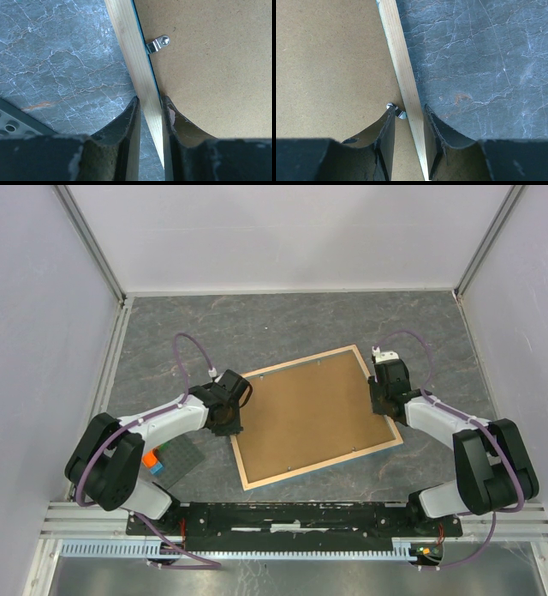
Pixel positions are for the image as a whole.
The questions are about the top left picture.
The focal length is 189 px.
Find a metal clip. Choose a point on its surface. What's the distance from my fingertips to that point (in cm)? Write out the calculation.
Where the fingertips would meet: at (151, 100), depth: about 14.9 cm
Metal clip: at (158, 44), depth: about 13.5 cm
Ahead = object depth - fingertip depth = 13.5 - 14.9 = -1.4 cm
Right of the fingertips: about 0.5 cm
Down from the fingertips: about -4.2 cm
Straight-line distance = sqrt(ahead^2 + right^2 + down^2) = sqrt((-1.4)^2 + 0.5^2 + (-4.2)^2) = 4.5 cm
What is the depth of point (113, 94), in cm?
15.8
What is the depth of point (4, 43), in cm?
13.2
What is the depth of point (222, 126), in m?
0.18
